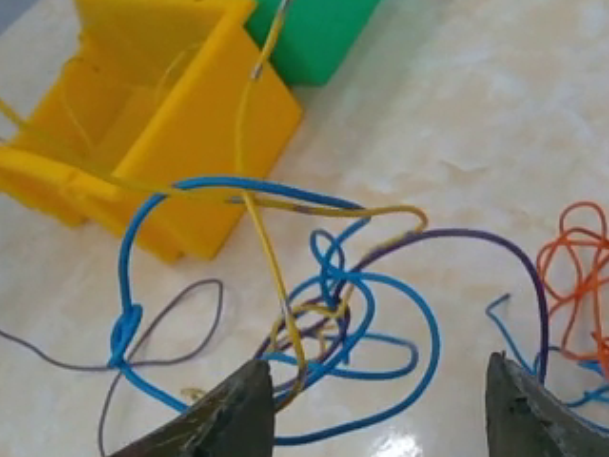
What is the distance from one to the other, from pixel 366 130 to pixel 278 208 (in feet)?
0.205

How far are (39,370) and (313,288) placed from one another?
0.165 meters

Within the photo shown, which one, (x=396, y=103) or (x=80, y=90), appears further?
(x=80, y=90)

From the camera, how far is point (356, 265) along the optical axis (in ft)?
1.160

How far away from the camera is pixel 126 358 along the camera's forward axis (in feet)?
1.280

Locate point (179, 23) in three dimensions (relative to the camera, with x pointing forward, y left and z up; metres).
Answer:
(0.410, 0.064, 0.107)

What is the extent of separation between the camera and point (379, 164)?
0.383 meters

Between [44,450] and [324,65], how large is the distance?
25.1 centimetres

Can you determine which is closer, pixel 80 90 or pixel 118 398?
pixel 118 398

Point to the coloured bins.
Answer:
(153,98)

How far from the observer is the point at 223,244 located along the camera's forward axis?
40.3 centimetres

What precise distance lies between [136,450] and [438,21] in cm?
36.9

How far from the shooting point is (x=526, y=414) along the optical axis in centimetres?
10.7

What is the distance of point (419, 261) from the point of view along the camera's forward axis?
1.108 ft

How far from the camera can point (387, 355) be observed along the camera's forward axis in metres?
0.319

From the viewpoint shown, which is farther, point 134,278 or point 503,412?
point 134,278

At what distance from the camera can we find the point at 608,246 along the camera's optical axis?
296mm

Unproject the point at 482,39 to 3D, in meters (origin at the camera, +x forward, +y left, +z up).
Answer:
(0.399, -0.096, 0.102)
